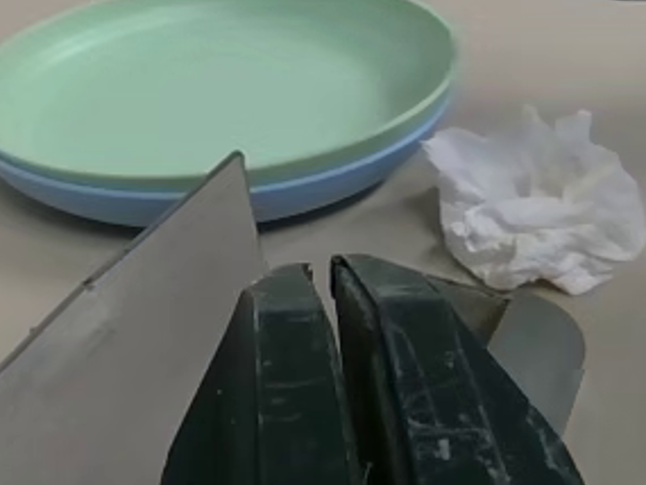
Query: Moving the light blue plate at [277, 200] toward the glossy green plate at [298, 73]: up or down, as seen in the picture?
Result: Up.
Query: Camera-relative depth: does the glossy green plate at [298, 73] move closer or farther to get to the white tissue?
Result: Closer.
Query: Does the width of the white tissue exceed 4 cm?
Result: Yes.
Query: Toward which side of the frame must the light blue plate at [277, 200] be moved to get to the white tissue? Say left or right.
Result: Right.
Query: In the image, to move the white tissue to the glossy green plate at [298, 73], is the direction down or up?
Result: Up.
